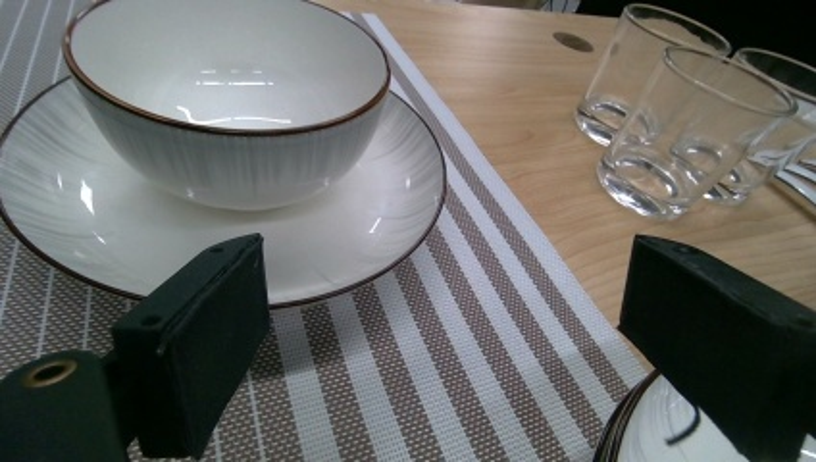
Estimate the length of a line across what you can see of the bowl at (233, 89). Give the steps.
True size ≈ 9.4 cm
Opposite edges: (85, 104), (382, 104)
Size in pixels = 382 - 85 = 297 px
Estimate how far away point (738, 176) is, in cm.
28.6
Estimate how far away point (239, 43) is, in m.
0.199
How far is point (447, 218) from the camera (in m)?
0.228
